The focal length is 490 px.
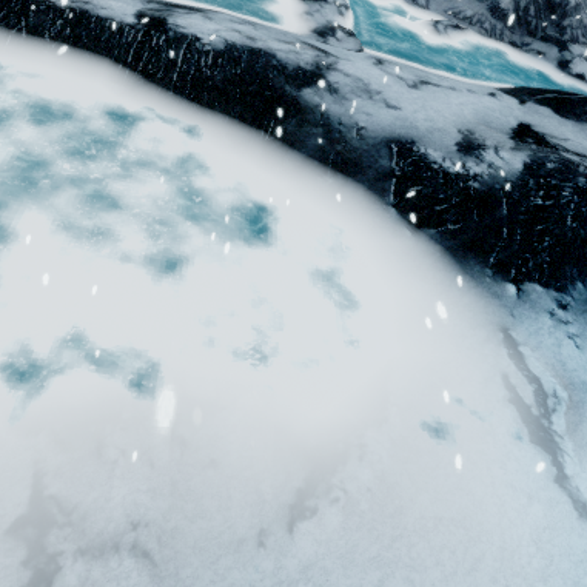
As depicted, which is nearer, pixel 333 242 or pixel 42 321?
pixel 42 321

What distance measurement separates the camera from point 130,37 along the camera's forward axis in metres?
5.76

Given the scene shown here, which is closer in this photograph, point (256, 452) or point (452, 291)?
point (256, 452)

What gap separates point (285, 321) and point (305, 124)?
2739mm

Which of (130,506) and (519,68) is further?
(519,68)

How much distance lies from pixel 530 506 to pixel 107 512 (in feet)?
10.0

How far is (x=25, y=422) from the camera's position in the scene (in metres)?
3.31

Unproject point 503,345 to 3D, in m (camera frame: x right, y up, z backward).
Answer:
(1.98, -0.46, -4.98)

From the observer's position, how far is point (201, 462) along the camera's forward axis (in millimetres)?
3483

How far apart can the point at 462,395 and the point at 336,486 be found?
1.53m

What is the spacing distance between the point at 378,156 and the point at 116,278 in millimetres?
3452

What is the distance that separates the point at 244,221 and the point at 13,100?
2924 mm

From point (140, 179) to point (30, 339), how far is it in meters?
2.07

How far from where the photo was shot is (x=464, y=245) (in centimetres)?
555

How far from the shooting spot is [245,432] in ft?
12.3

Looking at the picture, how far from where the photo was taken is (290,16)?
27.4ft

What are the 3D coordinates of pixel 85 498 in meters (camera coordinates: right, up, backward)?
(-1.26, -1.21, -3.12)

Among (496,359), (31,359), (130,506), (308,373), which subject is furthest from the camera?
(496,359)

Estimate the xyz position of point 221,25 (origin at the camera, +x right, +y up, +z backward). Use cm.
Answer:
(-101, 375, -637)

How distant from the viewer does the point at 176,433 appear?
355 cm

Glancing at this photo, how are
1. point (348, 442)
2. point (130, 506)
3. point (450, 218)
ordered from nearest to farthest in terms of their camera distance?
point (130, 506) → point (348, 442) → point (450, 218)

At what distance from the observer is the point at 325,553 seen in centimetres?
339

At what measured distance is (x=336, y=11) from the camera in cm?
884
